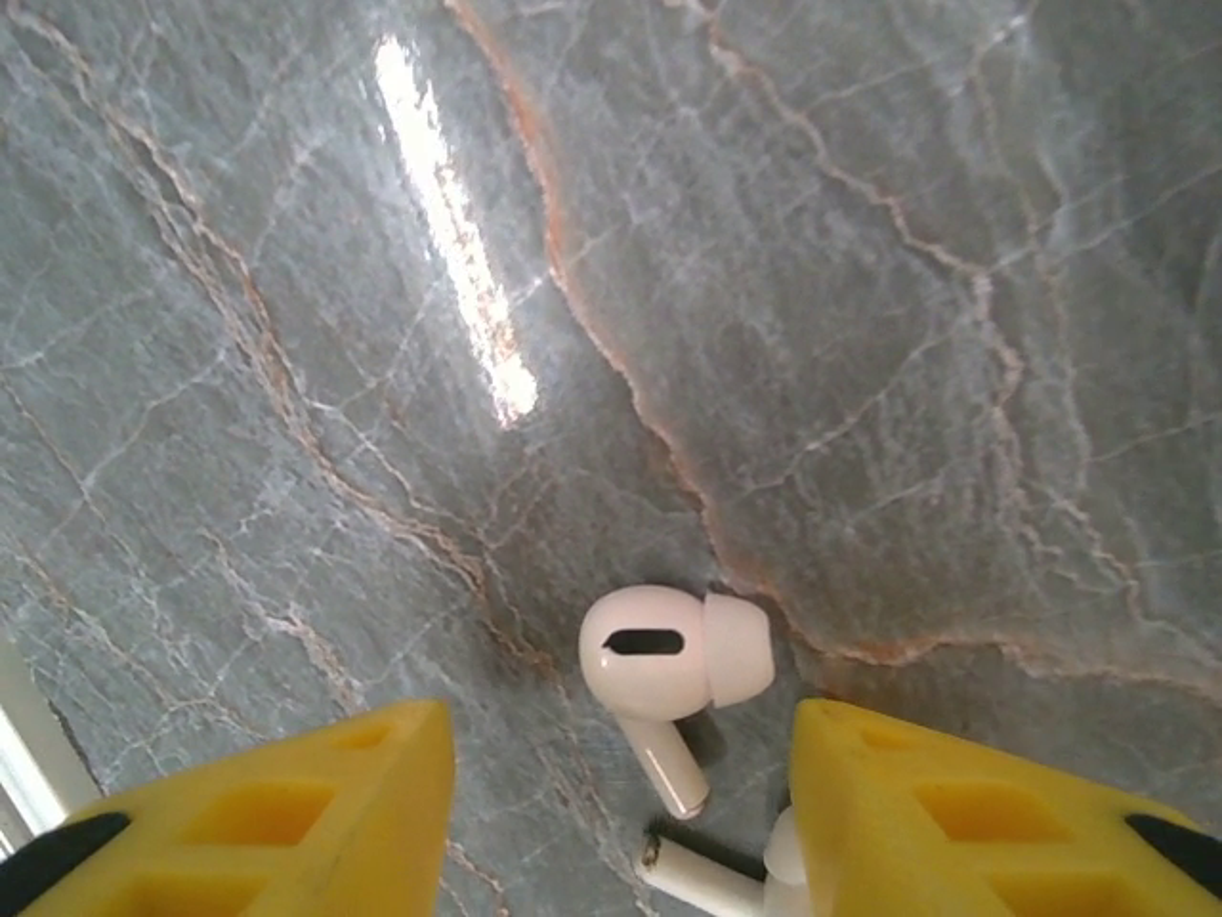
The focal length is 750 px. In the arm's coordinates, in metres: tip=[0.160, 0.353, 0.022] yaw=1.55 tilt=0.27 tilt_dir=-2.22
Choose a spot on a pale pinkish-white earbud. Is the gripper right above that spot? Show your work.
Pale pinkish-white earbud: at (673, 660)
Going straight down, the gripper lands at: (624, 725)
Gap right in the picture ≈ 0.006 m
Gap up in the picture ≈ 0.011 m
Picture right, in the arm's axes = (cos(yaw), sin(yaw)) = (cos(1.55), sin(1.55)) = (0.021, 1.000)
Picture up, in the arm's axes = (-sin(yaw), cos(yaw)) = (-1.000, 0.021)
Move = gap right × picture right + gap up × picture up = 0.006 × (0.021, 1.000) + 0.011 × (-1.000, 0.021) = (-0.011, 0.006) m
Target = tip + move = (0.160, 0.353) + (-0.011, 0.006) = (0.149, 0.359) m
Length of the move = √((-0.011)² + 0.006²) = 0.013 m
Lined up (within 0.02 m)? 0.013 < 0.02, so yes
